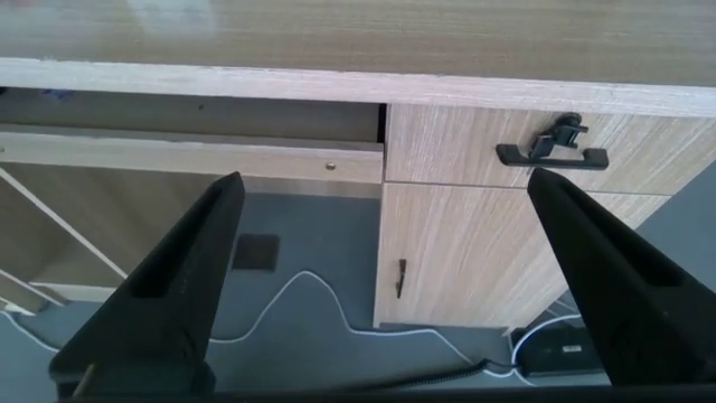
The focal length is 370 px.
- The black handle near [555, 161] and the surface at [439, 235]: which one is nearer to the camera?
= black handle near [555, 161]
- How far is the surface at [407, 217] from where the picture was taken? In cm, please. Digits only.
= 47.5
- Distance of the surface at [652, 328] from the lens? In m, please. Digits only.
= 0.069
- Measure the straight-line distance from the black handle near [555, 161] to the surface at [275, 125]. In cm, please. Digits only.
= 29.2
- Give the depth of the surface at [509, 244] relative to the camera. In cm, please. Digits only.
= 51.6
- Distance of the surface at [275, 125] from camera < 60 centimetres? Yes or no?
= yes
